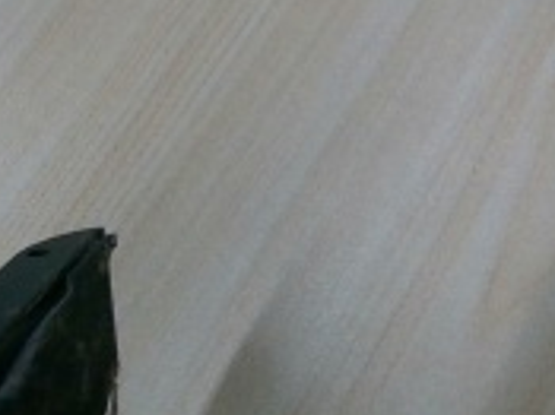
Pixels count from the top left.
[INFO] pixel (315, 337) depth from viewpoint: 120 millimetres
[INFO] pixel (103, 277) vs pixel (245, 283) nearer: pixel (103, 277)
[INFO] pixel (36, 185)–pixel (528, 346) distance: 104 millimetres
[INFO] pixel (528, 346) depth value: 109 millimetres
